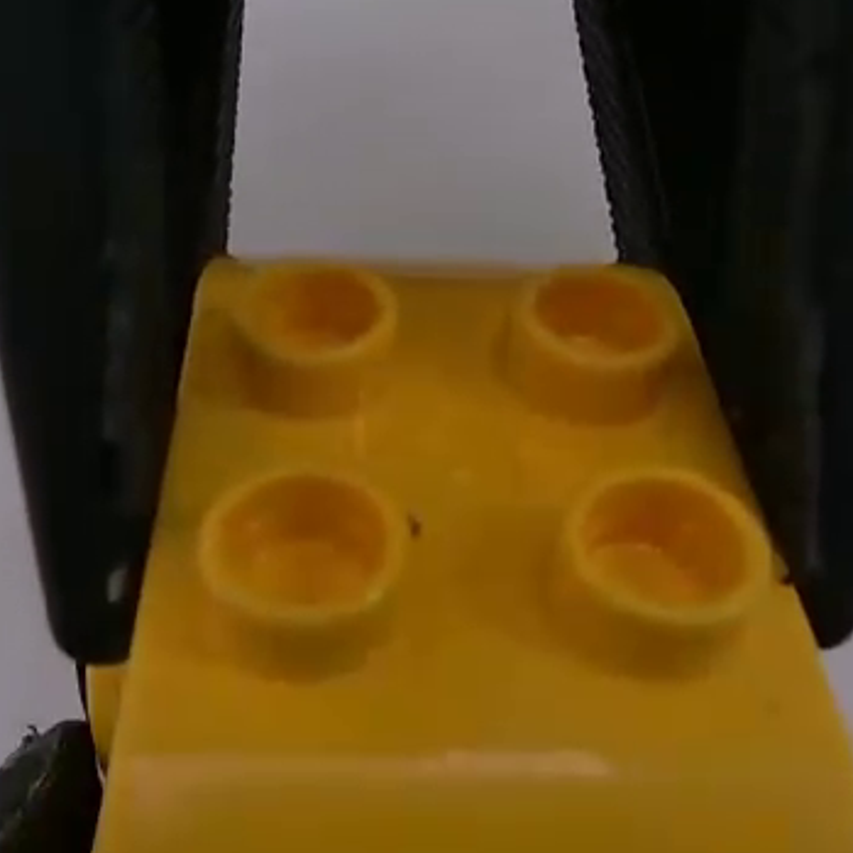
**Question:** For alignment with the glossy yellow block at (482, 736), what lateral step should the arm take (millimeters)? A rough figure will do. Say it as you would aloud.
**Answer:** four millimetres to the right

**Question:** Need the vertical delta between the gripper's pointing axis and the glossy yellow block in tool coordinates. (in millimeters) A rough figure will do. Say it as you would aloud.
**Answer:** forty millimetres up

